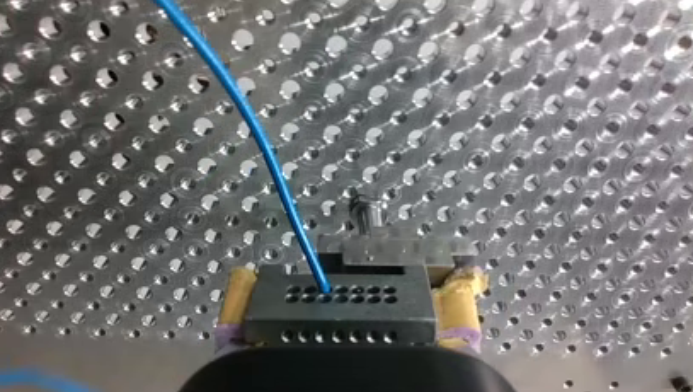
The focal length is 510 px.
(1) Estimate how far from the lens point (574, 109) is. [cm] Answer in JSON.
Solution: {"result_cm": 23.9}
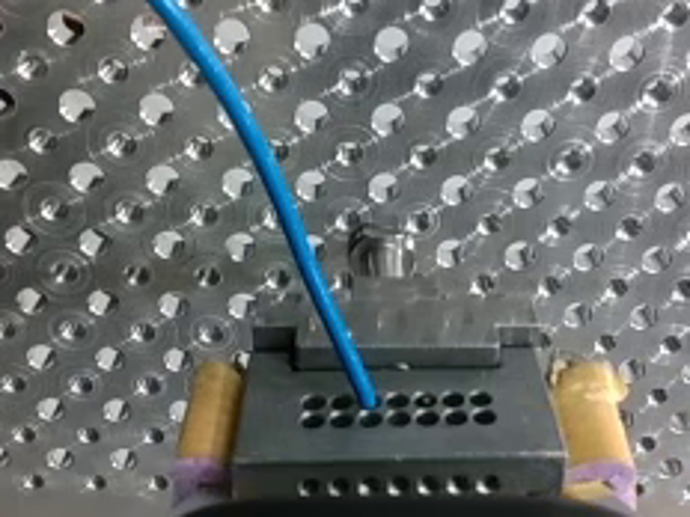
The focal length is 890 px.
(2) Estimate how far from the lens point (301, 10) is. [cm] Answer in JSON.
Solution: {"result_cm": 22.2}
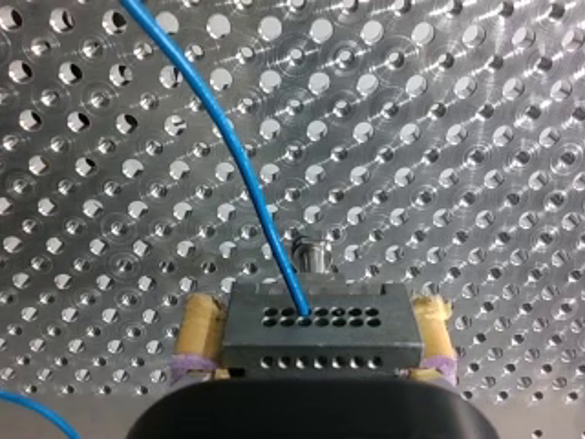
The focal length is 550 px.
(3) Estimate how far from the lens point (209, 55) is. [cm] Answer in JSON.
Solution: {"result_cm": 22.3}
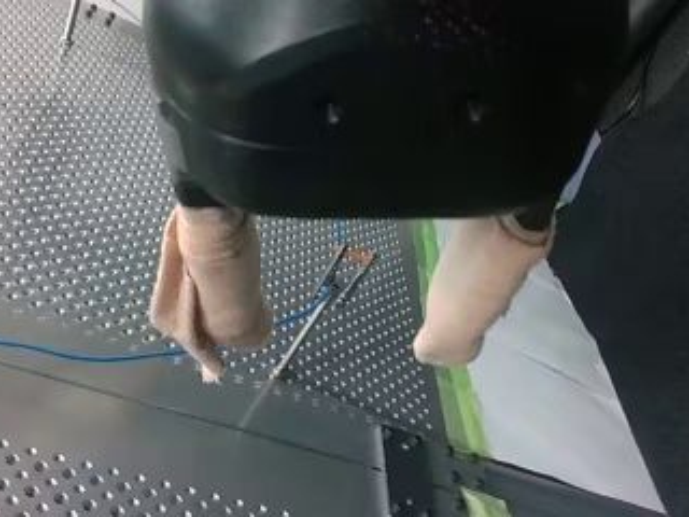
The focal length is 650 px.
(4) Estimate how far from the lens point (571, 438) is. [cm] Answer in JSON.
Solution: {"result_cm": 80.0}
